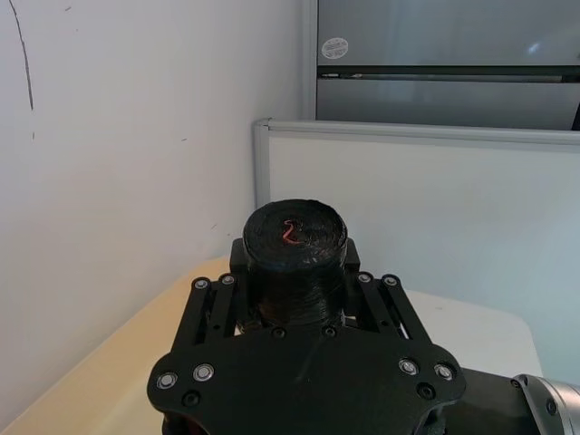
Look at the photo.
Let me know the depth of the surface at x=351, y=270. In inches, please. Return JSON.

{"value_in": 6.2}

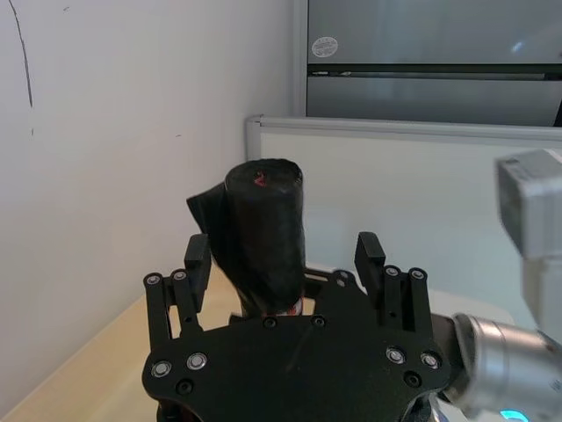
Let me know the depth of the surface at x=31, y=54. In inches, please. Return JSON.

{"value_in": 11.6}

